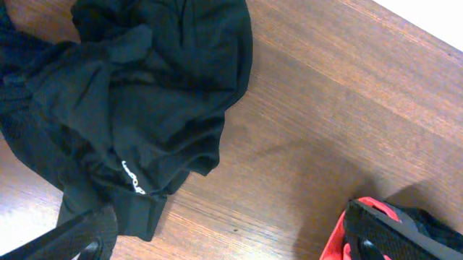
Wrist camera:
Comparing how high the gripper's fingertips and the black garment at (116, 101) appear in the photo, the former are lower.
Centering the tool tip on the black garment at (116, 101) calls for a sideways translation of 115 mm left.
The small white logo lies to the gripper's left.
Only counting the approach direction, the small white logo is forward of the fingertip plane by 143 mm.
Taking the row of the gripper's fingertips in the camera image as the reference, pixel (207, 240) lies below it.
